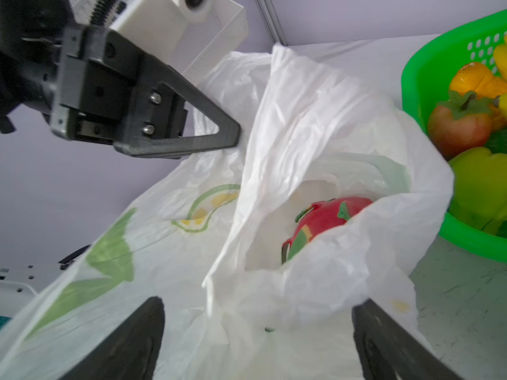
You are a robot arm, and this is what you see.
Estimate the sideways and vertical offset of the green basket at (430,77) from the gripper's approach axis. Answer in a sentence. The in-plane displacement from the gripper axis to the green basket at (430,77) amounts to 22.6 centimeters to the right and 7.9 centimeters up.
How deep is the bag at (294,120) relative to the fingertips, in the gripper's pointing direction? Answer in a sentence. Moving straight along its axis, the tool tip reaches the level of the bag after 4.4 centimeters.
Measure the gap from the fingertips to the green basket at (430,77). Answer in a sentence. The green basket sits 33.4 centimeters from the gripper's fingertips.
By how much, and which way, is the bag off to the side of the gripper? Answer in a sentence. The horizontal offset in the image from the tool tip to the bag is 2.1 centimeters to the right.
